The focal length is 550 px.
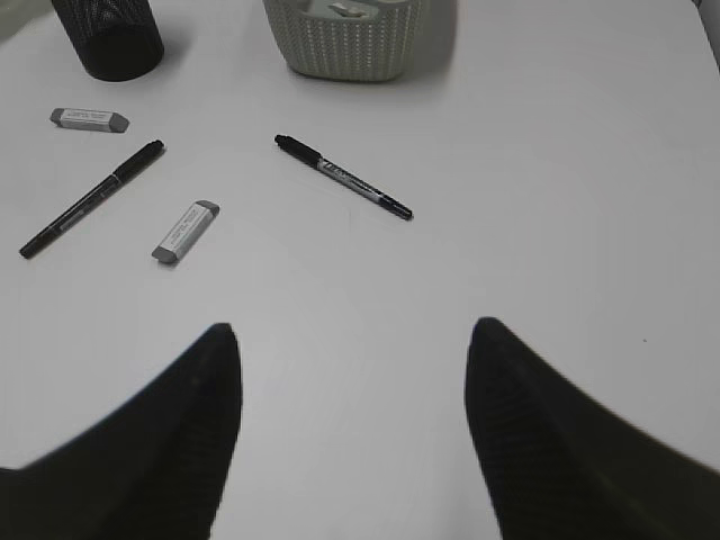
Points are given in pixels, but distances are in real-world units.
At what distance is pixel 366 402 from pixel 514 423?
0.267m

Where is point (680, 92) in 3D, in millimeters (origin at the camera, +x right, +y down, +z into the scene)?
(289, -142, 507)

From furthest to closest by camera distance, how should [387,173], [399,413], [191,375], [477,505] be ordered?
[387,173] > [399,413] > [477,505] > [191,375]

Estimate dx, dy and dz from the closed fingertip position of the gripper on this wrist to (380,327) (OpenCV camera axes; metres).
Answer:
(0.014, 0.029, 0.257)

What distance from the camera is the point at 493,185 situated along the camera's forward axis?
448 mm

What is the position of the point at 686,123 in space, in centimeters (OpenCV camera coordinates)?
(28.3, -11.0, 48.6)

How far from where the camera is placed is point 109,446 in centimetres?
7.5

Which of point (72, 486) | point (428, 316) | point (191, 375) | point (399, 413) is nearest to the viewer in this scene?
point (72, 486)

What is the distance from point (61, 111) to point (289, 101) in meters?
0.198

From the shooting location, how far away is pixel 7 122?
0.493 meters

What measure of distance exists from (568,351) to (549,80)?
0.895 ft

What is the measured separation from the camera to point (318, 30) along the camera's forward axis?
0.466 metres

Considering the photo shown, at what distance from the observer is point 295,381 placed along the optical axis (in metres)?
0.357

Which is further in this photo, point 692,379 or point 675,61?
point 675,61

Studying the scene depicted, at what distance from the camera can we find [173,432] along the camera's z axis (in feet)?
0.264

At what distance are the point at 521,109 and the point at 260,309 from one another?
0.962 ft

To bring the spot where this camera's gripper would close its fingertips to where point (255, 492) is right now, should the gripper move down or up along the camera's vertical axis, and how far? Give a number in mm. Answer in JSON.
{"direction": "down", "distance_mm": 115}

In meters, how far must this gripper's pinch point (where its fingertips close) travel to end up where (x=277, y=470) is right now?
0.237

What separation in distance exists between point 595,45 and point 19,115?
0.543 meters

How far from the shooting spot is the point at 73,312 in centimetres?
38.7

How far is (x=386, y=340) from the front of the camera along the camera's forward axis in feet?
1.223

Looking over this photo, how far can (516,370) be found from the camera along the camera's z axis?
0.095 m

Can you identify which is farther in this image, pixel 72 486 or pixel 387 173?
pixel 387 173

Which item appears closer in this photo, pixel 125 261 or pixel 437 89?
pixel 125 261

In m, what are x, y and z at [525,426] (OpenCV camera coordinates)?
(0.026, 0.028, 0.088)

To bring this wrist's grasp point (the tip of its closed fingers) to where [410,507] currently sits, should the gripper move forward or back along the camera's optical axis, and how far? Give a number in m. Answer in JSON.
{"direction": "forward", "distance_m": 0.196}

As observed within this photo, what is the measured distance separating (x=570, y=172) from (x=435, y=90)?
0.144 meters
